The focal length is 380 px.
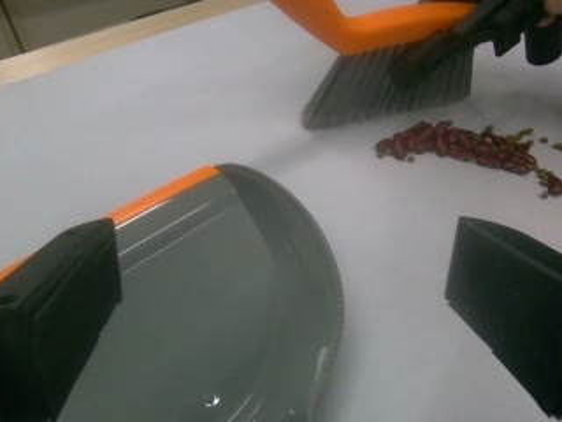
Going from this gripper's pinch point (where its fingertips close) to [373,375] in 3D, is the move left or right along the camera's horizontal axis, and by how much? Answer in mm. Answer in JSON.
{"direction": "right", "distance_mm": 40}

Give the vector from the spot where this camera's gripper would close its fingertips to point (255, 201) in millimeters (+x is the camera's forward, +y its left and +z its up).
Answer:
(101, 14, 13)

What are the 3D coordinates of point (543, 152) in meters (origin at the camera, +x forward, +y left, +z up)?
(0.283, -0.183, 0.041)

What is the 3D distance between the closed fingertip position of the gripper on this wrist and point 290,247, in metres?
0.079

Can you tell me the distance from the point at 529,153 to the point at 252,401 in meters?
0.252

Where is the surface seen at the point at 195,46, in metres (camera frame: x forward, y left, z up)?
(0.368, 0.084, 0.161)

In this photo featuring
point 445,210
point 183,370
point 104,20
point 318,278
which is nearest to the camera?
point 183,370

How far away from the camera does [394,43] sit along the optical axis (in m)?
0.257

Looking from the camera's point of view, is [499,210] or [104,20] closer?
[499,210]

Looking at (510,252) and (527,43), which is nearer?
(510,252)

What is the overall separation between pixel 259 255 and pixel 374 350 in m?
0.071

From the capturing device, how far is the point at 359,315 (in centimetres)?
18.4

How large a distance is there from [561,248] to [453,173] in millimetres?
72

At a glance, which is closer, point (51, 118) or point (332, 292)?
point (332, 292)

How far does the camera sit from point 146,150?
10.06 inches

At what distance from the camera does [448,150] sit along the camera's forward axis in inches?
10.71

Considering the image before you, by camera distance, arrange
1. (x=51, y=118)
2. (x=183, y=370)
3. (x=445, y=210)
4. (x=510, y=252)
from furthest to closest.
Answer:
1. (x=51, y=118)
2. (x=445, y=210)
3. (x=183, y=370)
4. (x=510, y=252)

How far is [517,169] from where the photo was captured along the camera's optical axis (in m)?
0.263

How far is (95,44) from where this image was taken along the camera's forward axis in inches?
15.76

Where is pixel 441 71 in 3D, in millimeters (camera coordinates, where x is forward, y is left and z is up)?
(299, -120, 105)

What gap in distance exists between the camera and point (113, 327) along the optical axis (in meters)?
0.166

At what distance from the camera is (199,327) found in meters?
0.171

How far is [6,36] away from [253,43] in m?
1.189

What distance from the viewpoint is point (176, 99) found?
0.988 feet

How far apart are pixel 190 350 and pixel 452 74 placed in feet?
0.903

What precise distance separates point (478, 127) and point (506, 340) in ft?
0.850

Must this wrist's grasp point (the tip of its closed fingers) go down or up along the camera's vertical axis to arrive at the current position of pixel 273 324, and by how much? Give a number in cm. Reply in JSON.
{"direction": "down", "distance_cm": 4.5}
